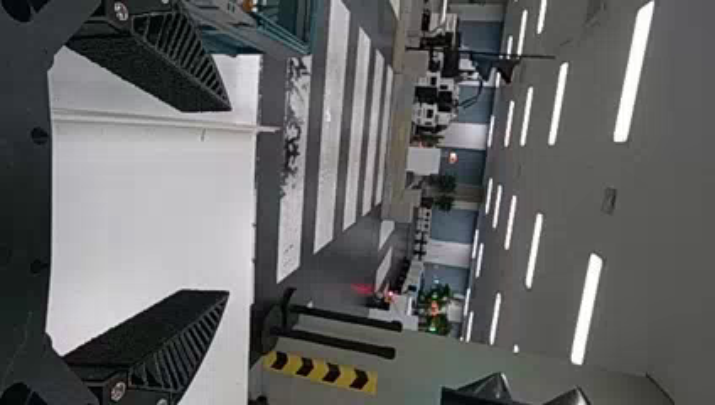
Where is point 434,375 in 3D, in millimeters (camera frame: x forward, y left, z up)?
(2511, -527, -1206)

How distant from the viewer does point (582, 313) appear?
3784 millimetres

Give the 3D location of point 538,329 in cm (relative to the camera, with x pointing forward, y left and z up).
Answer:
(527.7, -262.9, -187.8)

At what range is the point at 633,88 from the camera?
10.976 ft

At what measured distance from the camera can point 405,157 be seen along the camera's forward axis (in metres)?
7.685

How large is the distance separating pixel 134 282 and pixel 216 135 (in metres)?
0.220

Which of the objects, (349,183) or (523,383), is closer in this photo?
(523,383)

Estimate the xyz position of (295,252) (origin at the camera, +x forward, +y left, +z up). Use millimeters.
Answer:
(2864, 483, -403)

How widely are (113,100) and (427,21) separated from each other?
354.15 inches

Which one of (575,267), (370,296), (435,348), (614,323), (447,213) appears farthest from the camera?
(447,213)

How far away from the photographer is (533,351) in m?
5.320

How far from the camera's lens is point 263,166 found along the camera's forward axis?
87.41 inches

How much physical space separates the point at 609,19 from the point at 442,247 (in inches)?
438.37

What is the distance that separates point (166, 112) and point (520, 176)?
8432 millimetres

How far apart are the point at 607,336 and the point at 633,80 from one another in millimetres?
2365

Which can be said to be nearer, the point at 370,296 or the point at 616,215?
the point at 616,215

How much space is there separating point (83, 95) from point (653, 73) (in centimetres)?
400.6

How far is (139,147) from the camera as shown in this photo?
39.0 centimetres

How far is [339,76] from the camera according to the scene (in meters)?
3.422

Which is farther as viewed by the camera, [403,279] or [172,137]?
[403,279]

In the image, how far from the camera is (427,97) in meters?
8.864

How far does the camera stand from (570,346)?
4.041 metres

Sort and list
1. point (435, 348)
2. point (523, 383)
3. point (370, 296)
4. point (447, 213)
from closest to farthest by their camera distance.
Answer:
point (523, 383), point (435, 348), point (370, 296), point (447, 213)
